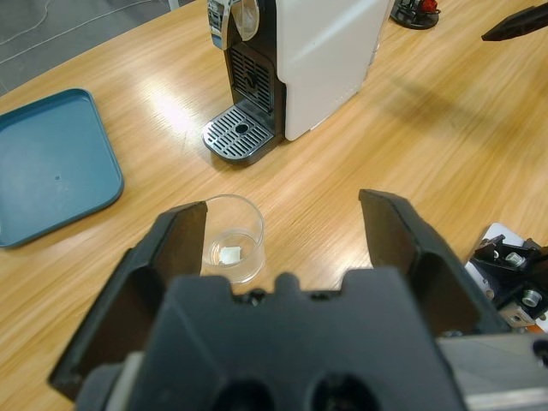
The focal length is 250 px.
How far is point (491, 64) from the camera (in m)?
0.47
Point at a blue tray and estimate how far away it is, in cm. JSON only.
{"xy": [60, 169], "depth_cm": 34.2}
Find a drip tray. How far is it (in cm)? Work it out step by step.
Position in the image: (233, 136)
Edges: (212, 120), (260, 156)
Apparent span = sqrt((260 - 212)^2 + (156 - 120)^2) = 60 px
Real span ≈ 8.7 cm
Depth = focal length * real span / apparent span = 250 * 8.7 / 60 = 36.2 cm
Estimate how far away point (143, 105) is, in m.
0.40
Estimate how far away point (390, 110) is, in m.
0.41
